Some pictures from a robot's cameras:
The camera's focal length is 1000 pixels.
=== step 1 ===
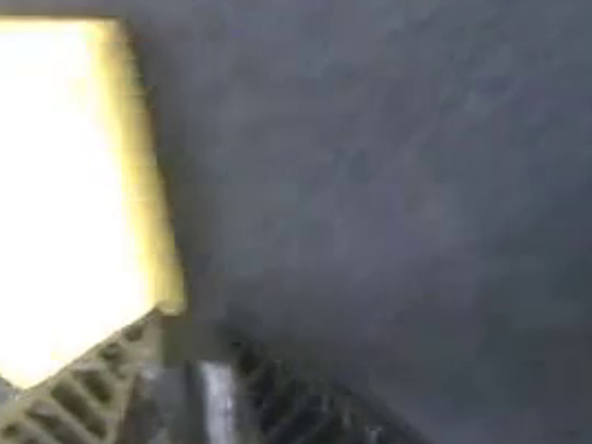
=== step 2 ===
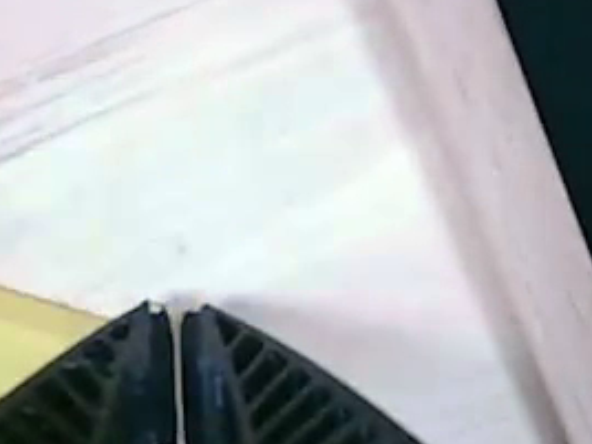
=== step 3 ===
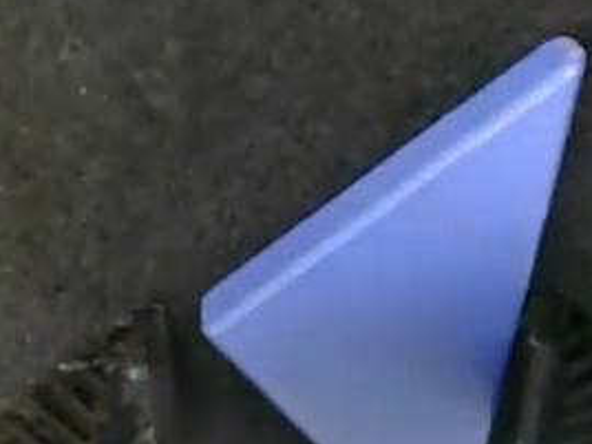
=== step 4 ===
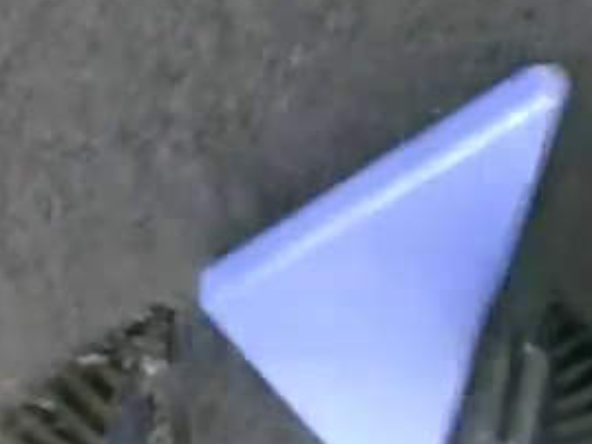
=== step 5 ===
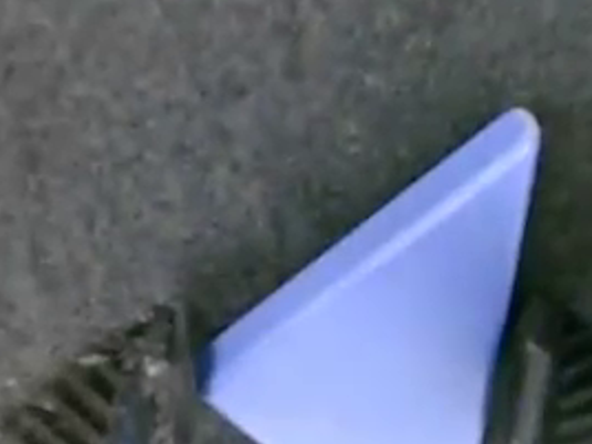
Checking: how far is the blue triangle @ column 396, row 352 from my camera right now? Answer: 12.0 centimetres.
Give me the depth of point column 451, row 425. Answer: 12.5 centimetres.
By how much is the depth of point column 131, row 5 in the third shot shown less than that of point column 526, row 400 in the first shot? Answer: 2.0 centimetres.
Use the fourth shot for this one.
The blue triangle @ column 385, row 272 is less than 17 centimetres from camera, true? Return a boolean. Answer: True
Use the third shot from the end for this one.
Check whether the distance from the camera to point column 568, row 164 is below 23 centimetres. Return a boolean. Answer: True
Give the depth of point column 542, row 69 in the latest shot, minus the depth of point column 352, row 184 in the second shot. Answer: -2.4 centimetres.
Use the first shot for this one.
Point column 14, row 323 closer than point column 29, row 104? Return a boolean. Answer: False
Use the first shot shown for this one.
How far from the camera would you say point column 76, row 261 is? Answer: 12.4 centimetres.
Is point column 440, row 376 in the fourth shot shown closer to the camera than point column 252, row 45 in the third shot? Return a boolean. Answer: False
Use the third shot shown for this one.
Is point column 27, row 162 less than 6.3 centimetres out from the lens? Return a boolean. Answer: False
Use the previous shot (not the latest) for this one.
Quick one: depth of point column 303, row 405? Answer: 12.7 centimetres.
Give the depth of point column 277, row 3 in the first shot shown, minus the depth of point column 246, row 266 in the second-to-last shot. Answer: -2.2 centimetres.
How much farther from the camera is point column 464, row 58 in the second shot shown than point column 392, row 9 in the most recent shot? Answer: 2.1 centimetres.
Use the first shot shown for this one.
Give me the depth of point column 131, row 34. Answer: 10.5 centimetres.
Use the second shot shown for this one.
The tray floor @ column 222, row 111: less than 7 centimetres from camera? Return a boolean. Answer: False
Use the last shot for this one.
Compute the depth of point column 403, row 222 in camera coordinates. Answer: 11.2 centimetres.
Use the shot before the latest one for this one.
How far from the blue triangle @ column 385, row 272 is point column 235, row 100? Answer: 2.7 centimetres.
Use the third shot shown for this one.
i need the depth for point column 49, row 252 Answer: 11.3 centimetres.
